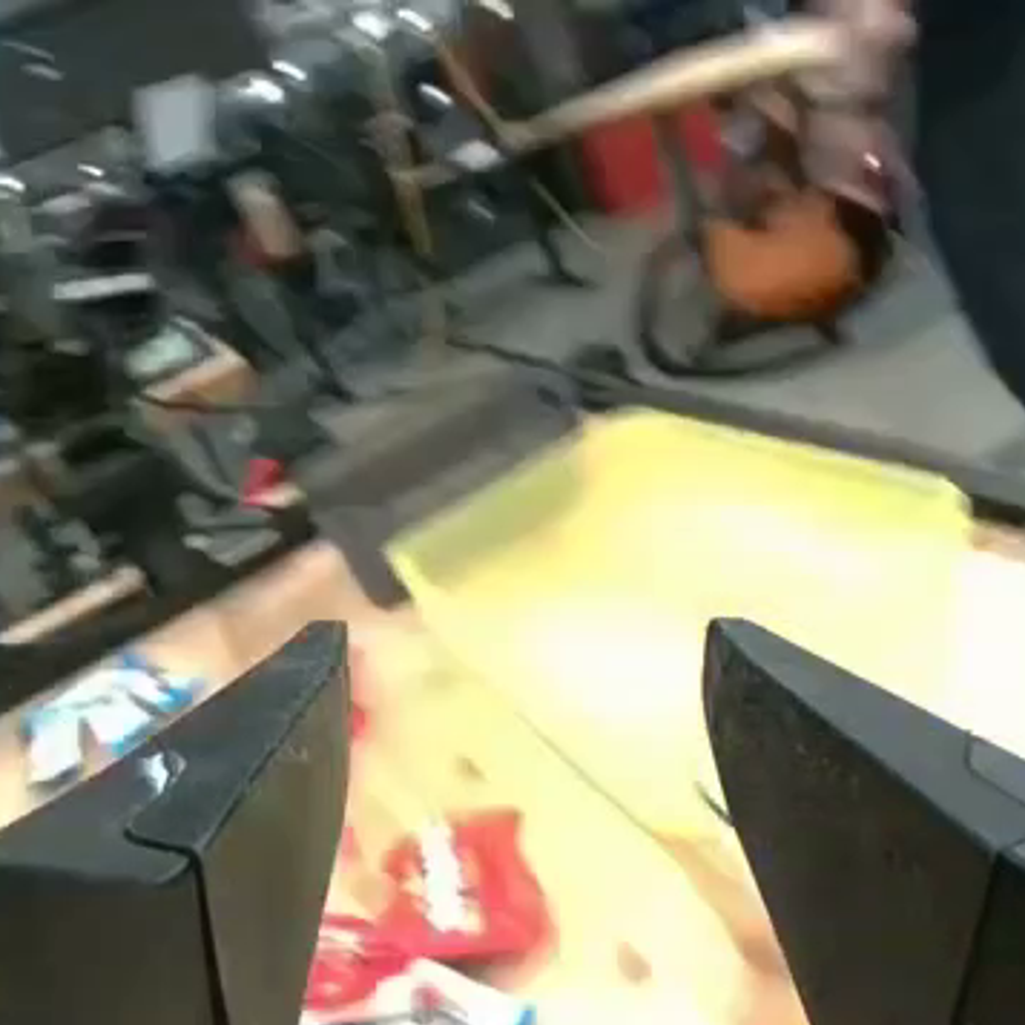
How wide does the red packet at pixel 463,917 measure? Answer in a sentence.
Edge to edge, the red packet at pixel 463,917 spans 59 millimetres.
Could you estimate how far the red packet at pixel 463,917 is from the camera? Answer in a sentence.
The red packet at pixel 463,917 is at a depth of 350 millimetres.
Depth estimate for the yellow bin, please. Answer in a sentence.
The distance between the lens and the yellow bin is 578 millimetres.
